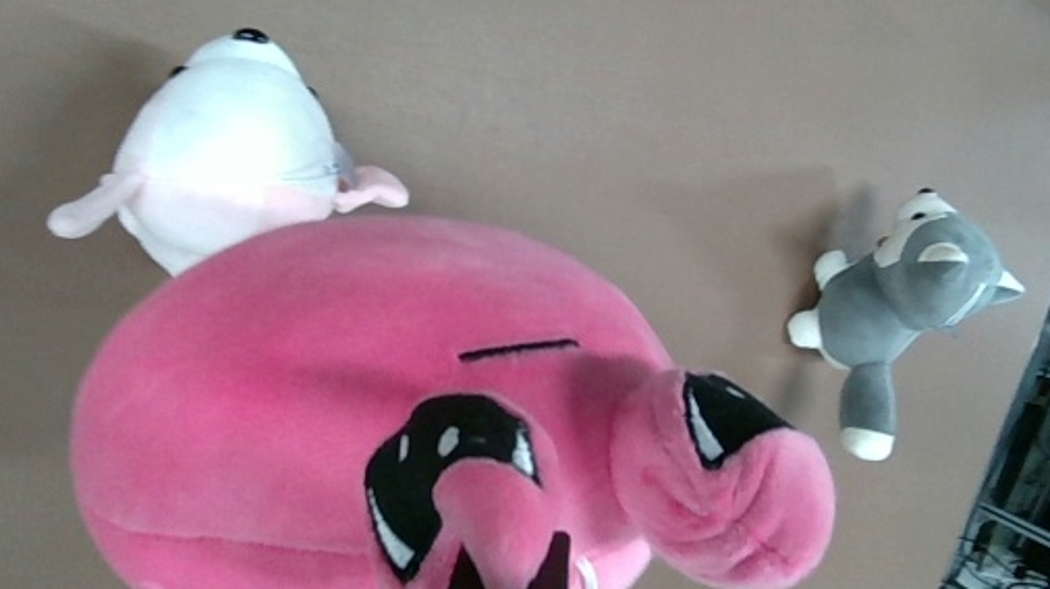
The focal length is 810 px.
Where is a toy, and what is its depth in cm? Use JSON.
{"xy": [310, 399], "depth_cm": 20.2}
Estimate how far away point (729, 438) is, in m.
0.21
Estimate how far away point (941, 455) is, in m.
1.07
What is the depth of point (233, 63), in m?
0.37
